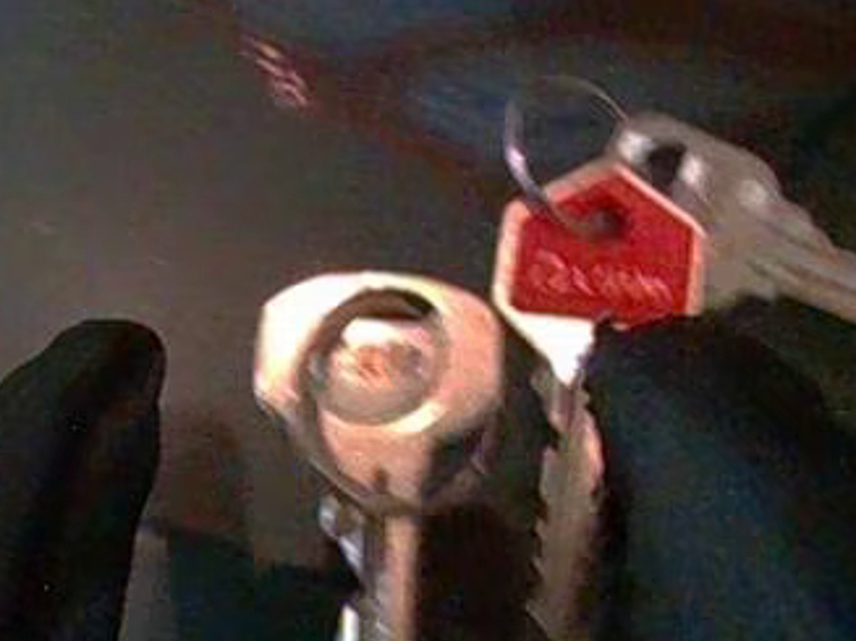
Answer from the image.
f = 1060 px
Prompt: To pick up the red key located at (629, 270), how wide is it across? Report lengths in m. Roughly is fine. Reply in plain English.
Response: Measured across, the red key located at (629, 270) comes to 0.02 m.

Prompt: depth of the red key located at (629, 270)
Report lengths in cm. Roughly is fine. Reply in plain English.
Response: The depth of the red key located at (629, 270) is 11 cm.

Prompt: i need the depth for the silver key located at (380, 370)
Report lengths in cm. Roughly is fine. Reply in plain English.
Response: Relative to the camera, the silver key located at (380, 370) sits at a depth of 10 cm.

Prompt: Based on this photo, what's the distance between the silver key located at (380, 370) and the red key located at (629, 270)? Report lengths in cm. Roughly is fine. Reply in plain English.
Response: Between the silver key located at (380, 370) and the red key located at (629, 270), the distance is 3 cm.

